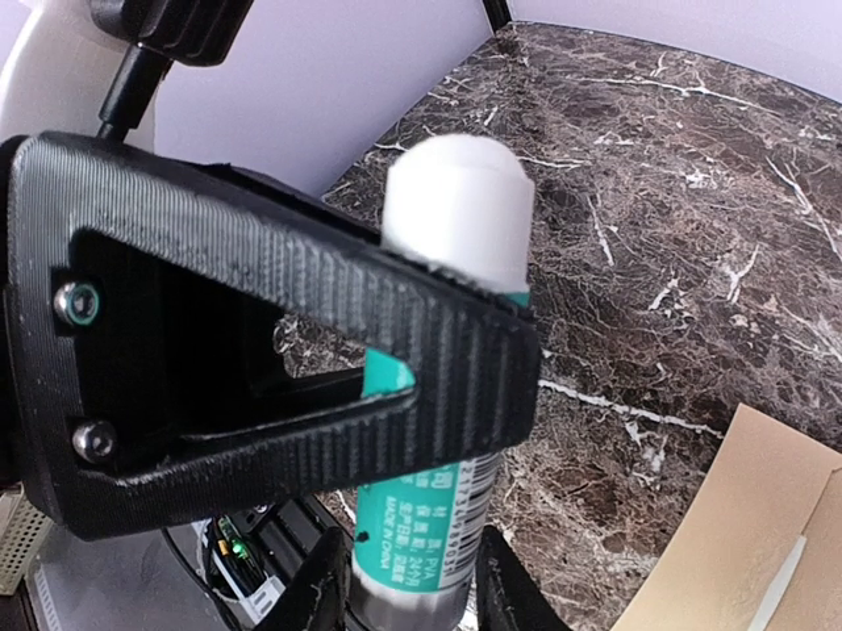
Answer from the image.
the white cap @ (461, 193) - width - 2 centimetres
